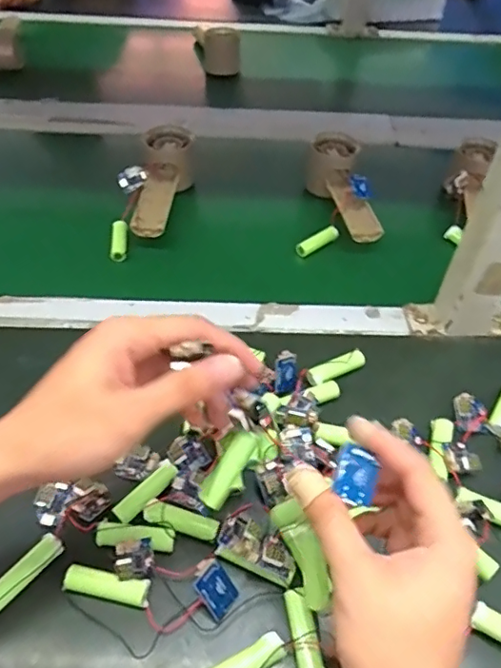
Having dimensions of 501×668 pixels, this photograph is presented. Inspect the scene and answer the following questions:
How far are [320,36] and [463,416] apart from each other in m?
0.881

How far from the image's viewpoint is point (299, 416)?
1.269 ft

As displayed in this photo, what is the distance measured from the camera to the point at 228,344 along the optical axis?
28.6 cm

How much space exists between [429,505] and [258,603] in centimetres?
13.9

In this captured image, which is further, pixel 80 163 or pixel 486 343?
pixel 80 163

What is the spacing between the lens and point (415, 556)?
24.4cm

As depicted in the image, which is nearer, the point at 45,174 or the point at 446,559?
the point at 446,559

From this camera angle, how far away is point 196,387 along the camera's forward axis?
0.264 metres

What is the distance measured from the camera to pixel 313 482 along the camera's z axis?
0.270 m

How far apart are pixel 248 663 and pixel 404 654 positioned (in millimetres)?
104

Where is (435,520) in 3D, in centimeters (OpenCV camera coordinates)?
(8.7, 8.8, 24.9)

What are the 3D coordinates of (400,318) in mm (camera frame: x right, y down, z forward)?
(139, -15, 493)

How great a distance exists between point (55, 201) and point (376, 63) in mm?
707

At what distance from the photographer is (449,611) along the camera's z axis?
0.754 feet

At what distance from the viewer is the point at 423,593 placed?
235 millimetres

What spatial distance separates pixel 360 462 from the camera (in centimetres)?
27.6

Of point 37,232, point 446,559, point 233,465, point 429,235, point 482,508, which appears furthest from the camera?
point 37,232

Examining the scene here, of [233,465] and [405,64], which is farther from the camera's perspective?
[405,64]

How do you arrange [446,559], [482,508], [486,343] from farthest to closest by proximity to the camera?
1. [486,343]
2. [482,508]
3. [446,559]

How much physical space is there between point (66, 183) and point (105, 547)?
2.624ft

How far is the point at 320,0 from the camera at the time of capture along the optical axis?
3.280 ft

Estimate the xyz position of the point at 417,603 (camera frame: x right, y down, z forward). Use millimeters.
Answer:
(74, 119, 234)

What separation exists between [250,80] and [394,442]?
787mm
